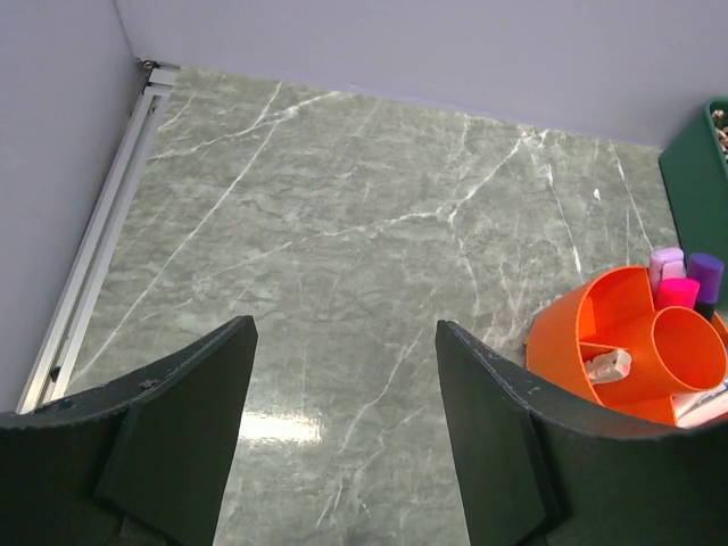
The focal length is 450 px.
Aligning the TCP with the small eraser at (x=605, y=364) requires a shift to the right.
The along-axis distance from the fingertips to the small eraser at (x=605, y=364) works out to 8.1cm.
